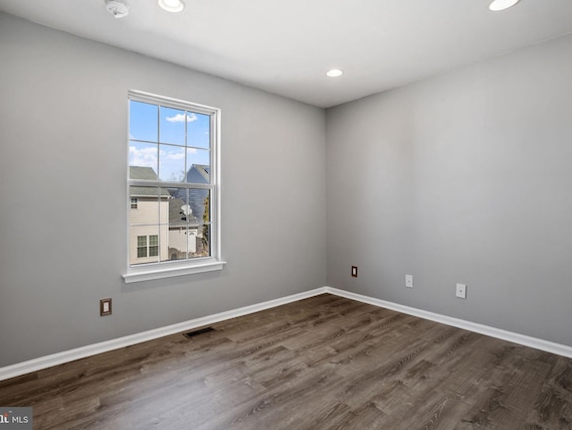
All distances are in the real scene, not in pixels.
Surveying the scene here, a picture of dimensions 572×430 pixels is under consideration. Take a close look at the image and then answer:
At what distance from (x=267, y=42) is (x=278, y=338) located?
247 centimetres

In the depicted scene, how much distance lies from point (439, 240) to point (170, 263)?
2622 mm

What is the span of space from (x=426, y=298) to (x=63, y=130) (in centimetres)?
356

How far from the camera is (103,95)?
260 cm

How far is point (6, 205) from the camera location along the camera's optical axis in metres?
2.21

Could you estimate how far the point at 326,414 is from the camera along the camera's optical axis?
1840 millimetres

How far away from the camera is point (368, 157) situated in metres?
3.87

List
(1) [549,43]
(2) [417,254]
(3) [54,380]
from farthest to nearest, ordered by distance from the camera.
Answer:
(2) [417,254], (1) [549,43], (3) [54,380]

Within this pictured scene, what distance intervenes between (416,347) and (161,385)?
1957 mm

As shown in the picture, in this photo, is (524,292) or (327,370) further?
(524,292)

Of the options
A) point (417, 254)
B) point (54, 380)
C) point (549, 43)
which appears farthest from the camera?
point (417, 254)

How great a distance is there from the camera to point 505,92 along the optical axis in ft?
9.26

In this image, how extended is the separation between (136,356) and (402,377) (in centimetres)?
196

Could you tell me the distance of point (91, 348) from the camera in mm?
2538

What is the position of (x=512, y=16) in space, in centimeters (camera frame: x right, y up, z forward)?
(156, 136, 227)

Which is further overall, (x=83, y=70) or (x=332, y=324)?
(x=332, y=324)

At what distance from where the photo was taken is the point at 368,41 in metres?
2.62

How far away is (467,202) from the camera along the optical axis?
3.07 metres

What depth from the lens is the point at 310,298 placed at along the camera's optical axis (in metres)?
4.10

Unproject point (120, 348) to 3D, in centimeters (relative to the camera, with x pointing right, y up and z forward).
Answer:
(-134, -108, 265)

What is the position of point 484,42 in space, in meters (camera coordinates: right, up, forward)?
(1.58, 1.37, 2.63)

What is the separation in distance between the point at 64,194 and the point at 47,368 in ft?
4.07

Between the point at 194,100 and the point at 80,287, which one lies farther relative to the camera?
the point at 194,100
